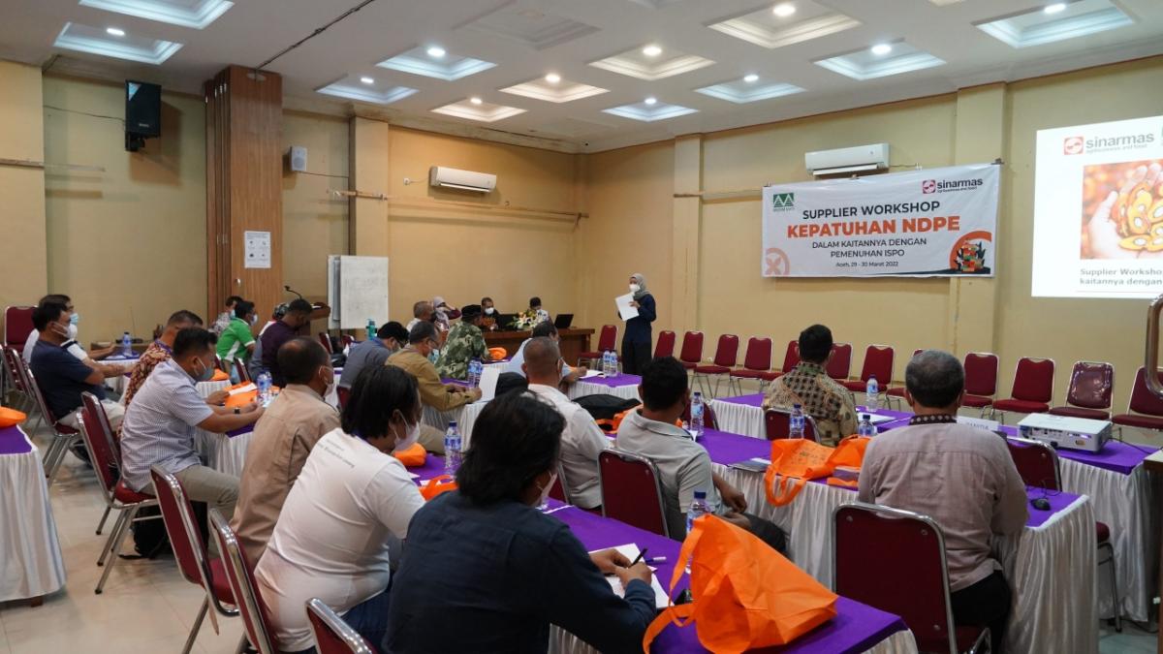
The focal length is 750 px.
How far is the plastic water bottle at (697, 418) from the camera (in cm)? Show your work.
Edges: (697, 391), (696, 439)
Physical span ≈ 25.4 cm
Span in the image = √((697 − 696)² + (439 − 391)²) = 48 px
Distance = focal length × physical span ÷ span in the image = 750 × 25.4 ÷ 48 = 396.9 cm
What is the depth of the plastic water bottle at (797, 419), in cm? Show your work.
Edges: (798, 404), (796, 438)
Physical span ≈ 18.2 cm
Span in the image = √((798 − 796)² + (438 − 404)²) = 34 px
Distance = focal length × physical span ÷ span in the image = 750 × 18.2 ÷ 34 = 401.5 cm
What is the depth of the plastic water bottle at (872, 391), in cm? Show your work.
Edges: (872, 375), (871, 412)
Physical span ≈ 25.8 cm
Span in the image = √((872 − 871)² + (412 − 375)²) = 37 px
Distance = focal length × physical span ÷ span in the image = 750 × 25.8 ÷ 37 = 523.0 cm
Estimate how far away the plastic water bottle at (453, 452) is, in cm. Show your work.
Edges: (452, 421), (452, 476)
Physical span ≈ 23.5 cm
Span in the image = 476 − 421 = 55 px
Distance = focal length × physical span ÷ span in the image = 750 × 23.5 ÷ 55 = 320.5 cm
